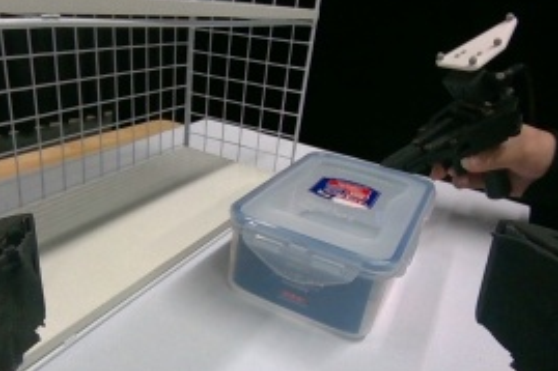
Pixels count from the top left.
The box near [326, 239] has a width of 12.4 centimeters.
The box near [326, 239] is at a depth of 30.0 centimeters.
